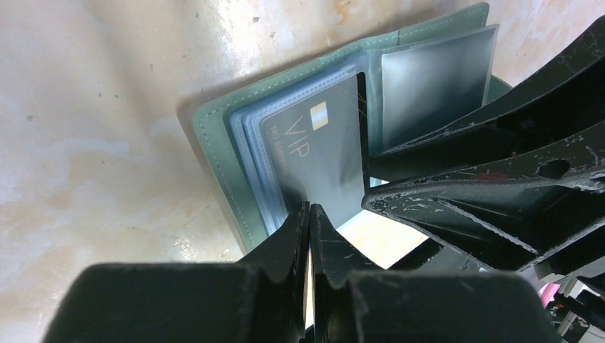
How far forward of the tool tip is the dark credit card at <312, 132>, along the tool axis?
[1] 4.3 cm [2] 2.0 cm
2
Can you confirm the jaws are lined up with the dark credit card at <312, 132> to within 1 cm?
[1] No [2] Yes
1
